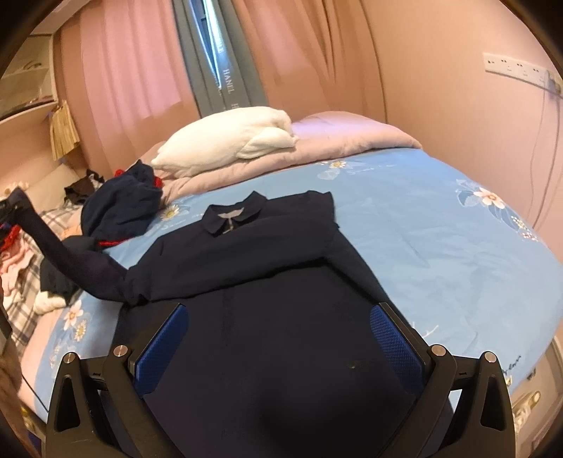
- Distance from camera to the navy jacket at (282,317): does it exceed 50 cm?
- no
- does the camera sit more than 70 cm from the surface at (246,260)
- no
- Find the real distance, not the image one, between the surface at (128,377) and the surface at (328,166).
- roughly 73.9 cm
